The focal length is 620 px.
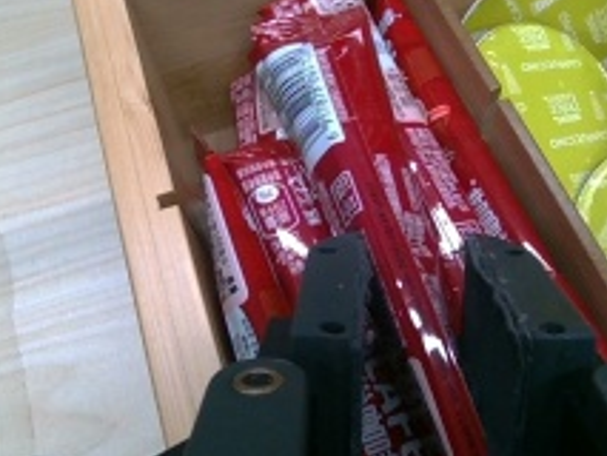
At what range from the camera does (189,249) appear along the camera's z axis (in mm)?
118

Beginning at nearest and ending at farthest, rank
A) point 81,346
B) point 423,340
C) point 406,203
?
point 423,340, point 406,203, point 81,346

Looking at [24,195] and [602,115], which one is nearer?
[602,115]

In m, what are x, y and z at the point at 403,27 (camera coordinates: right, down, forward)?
(0.025, -0.050, 0.155)

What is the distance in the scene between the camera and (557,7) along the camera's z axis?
0.550 feet

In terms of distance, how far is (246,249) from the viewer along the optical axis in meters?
0.111

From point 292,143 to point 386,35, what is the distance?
45 mm

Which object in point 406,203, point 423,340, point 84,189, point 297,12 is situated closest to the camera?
point 423,340

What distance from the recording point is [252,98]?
0.181m

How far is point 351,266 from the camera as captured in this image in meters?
0.086

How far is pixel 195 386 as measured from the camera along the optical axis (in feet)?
0.343

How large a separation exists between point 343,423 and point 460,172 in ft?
0.243

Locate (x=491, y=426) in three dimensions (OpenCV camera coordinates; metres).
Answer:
(0.024, 0.026, 0.077)

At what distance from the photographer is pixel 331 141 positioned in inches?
4.84

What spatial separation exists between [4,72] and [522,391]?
24.3cm

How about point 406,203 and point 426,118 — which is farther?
point 426,118

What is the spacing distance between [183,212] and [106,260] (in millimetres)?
91

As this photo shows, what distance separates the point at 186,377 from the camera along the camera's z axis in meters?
0.105

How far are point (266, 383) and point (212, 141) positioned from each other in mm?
149

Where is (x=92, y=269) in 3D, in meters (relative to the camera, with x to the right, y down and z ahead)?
(-0.067, 0.013, 0.204)

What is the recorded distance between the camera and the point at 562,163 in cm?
15.6

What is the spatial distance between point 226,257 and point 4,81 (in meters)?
0.181
